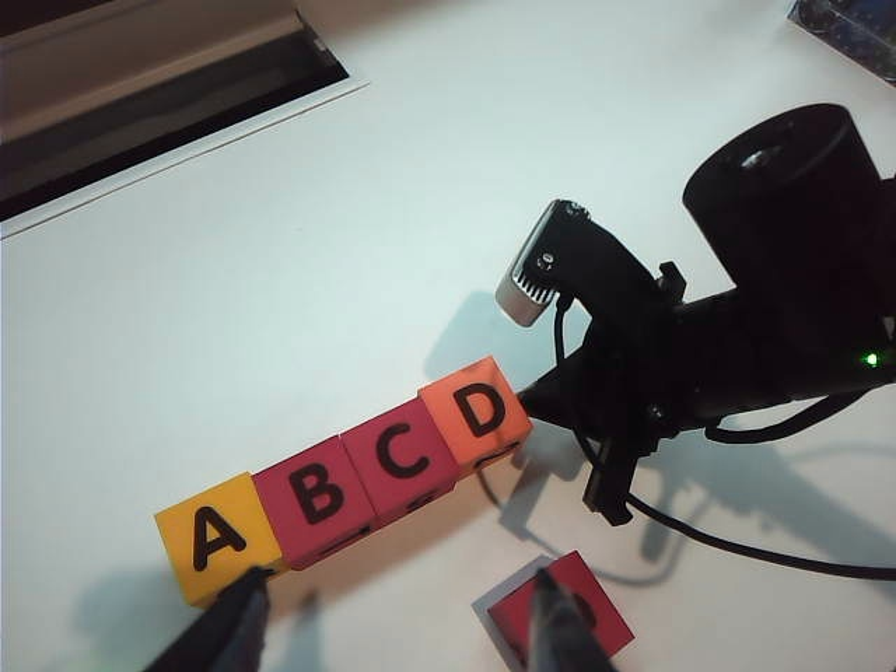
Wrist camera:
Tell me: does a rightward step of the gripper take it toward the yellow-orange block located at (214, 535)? no
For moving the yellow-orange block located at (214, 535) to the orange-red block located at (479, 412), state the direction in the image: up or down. up
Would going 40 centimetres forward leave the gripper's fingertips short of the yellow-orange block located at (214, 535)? no
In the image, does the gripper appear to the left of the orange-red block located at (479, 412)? yes
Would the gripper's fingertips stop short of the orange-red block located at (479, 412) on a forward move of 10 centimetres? yes
